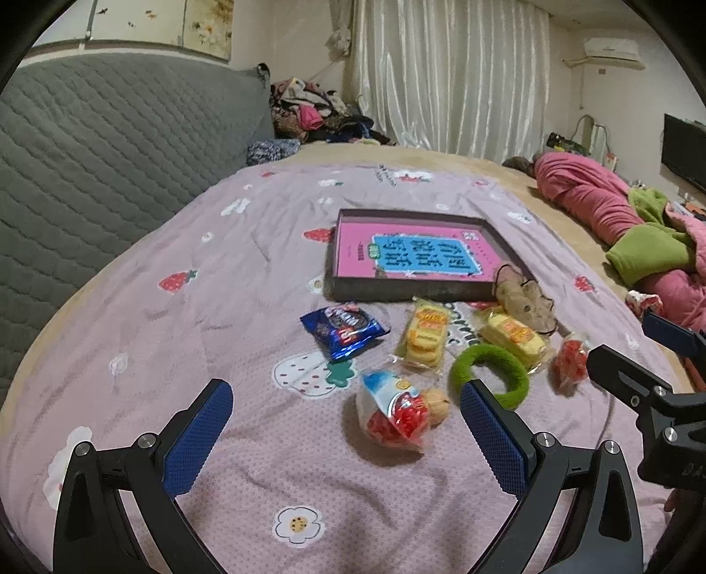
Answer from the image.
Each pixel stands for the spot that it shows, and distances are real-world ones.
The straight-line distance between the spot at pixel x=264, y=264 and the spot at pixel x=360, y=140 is 67.4 inches.
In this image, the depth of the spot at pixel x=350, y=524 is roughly 5.5 inches.
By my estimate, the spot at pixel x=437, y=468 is 6.8 inches from the camera.
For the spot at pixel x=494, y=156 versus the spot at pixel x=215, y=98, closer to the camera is the spot at pixel x=215, y=98.
